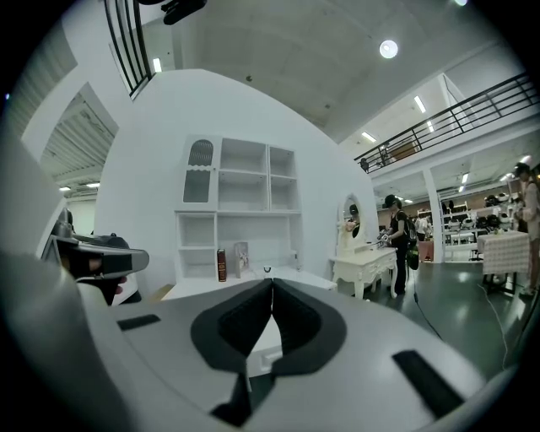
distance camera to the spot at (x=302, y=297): 75 millimetres
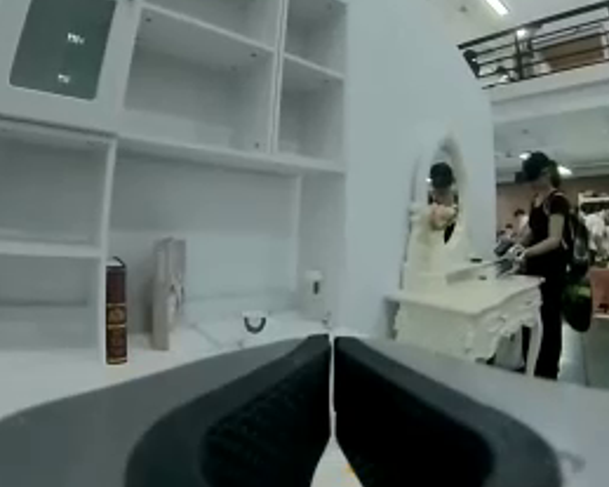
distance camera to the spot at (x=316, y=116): 1227 millimetres
